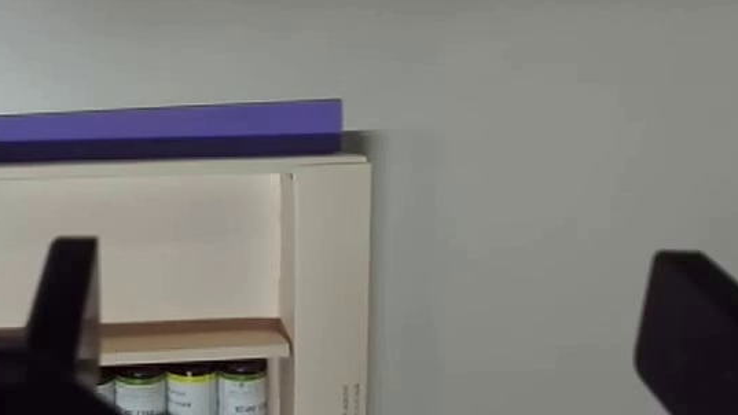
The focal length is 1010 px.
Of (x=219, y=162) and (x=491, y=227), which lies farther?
(x=491, y=227)

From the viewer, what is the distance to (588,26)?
0.516 m

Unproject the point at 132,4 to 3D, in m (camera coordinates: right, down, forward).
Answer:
(-0.107, -0.092, 0.444)

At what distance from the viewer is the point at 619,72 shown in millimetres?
526

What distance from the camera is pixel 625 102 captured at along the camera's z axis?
0.531m

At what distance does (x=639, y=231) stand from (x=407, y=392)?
0.144 meters

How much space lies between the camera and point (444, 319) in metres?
0.528

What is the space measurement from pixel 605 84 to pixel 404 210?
0.385 feet

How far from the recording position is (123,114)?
453mm

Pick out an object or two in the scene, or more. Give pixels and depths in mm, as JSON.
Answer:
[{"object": "tray", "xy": [331, 246], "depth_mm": 472}]

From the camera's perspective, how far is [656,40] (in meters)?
0.528

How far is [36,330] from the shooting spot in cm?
12.4

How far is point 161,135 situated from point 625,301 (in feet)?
0.849

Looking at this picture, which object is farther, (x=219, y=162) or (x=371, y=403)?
(x=371, y=403)

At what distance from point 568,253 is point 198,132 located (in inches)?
7.93

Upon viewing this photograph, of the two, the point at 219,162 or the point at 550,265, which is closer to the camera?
the point at 219,162

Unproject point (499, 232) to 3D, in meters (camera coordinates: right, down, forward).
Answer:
(0.063, 0.012, 0.526)

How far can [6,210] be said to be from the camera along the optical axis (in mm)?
440
